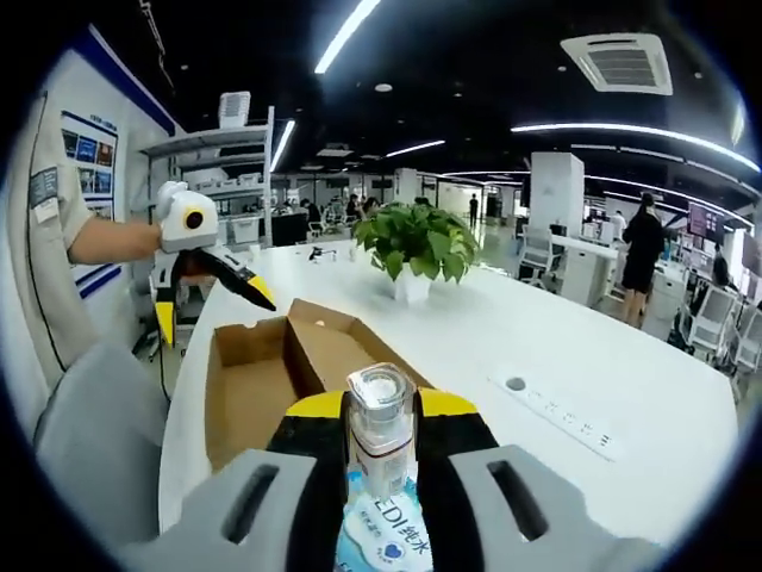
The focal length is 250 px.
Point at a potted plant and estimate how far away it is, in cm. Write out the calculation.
Pixel: (417, 241)
Edges: (390, 204), (439, 273)
Size in the image = √((439 − 390)² + (273 − 204)²) = 85 px
Real size ≈ 23.1 cm
Distance from the camera = focal length × real size / size in the image = 250 × 23.1 / 85 = 67.9 cm
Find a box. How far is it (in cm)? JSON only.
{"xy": [247, 387], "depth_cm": 36.5}
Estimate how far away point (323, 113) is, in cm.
341.3
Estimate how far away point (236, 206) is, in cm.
502.3
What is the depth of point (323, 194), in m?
6.054
